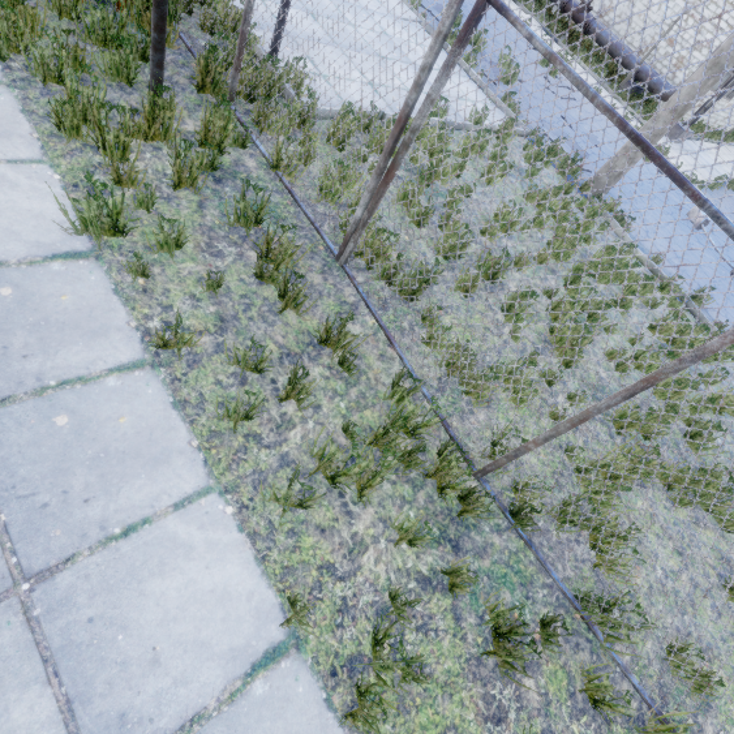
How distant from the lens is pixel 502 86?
10.4m

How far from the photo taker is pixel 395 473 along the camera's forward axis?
3094mm

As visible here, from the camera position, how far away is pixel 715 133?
78.8 feet

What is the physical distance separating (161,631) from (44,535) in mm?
782

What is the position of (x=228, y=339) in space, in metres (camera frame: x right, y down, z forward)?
(-1.07, -0.22, 3.31)

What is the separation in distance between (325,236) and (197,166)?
132cm

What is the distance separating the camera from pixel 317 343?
12.0ft

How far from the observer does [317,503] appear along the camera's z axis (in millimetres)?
2736

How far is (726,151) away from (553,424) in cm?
3293

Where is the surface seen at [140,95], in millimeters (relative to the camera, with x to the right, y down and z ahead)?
(-2330, -2807, 4334)

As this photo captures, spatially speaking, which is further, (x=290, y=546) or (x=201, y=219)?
(x=201, y=219)

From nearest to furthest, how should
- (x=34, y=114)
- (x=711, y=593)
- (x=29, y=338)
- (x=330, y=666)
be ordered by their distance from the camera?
(x=330, y=666)
(x=29, y=338)
(x=34, y=114)
(x=711, y=593)

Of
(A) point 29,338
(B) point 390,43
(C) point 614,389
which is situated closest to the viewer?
(A) point 29,338

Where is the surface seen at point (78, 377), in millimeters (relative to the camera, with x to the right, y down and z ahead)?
(-1809, 59, 2723)

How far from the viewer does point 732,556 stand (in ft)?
14.9

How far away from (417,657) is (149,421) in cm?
222

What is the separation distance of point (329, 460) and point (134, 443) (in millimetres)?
1209

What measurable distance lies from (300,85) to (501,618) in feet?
20.6

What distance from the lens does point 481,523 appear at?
134 inches

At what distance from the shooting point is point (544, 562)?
3402 mm

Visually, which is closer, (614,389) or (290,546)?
(290,546)

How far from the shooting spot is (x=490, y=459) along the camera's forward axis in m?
3.79
